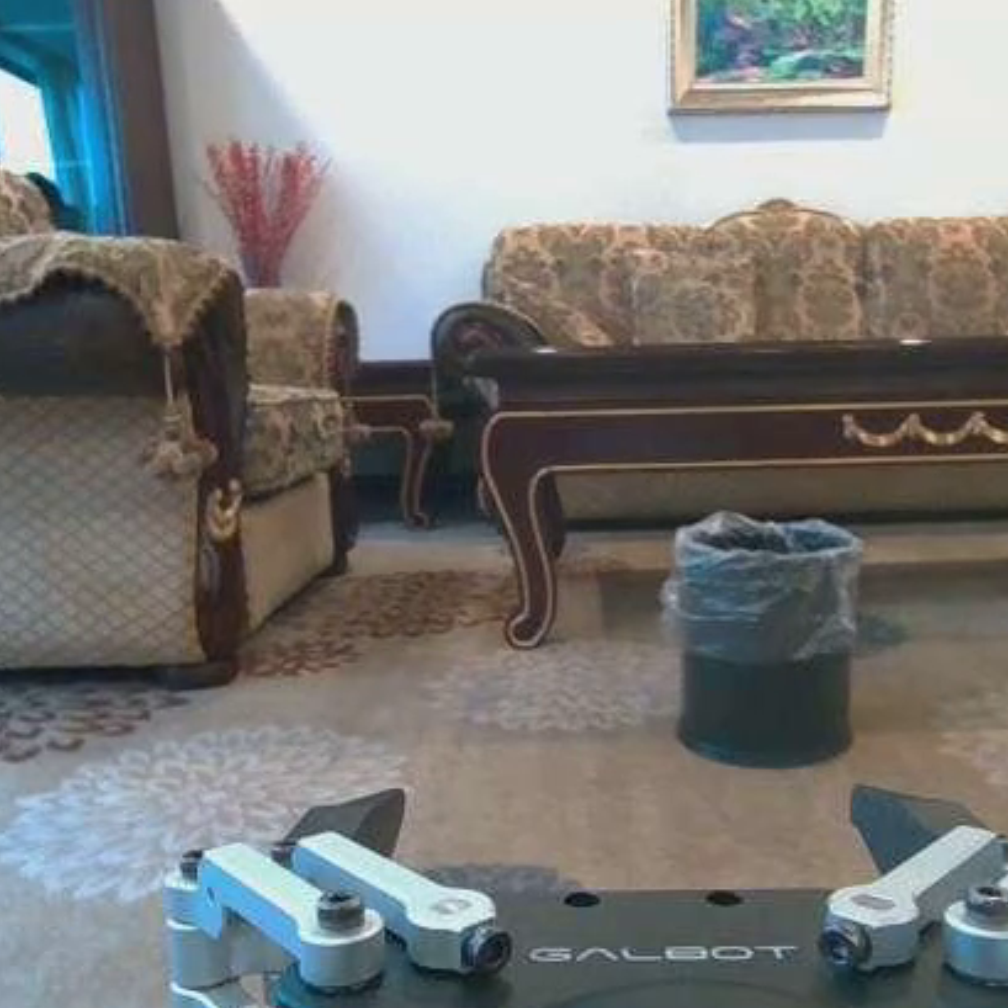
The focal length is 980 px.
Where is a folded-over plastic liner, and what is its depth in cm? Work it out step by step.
Pixel: (755, 590)
Edge pixels: (667, 581), (854, 598)
Span in the image = sqrt((854 - 667)**2 + (598 - 581)**2) = 188 px
Actual span ~ 22.4 cm
Depth = focal length * actual span / span in the image = 980 * 22.4 / 188 = 116.8 cm
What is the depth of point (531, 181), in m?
3.492
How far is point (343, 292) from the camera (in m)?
3.475
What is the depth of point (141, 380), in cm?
132.3
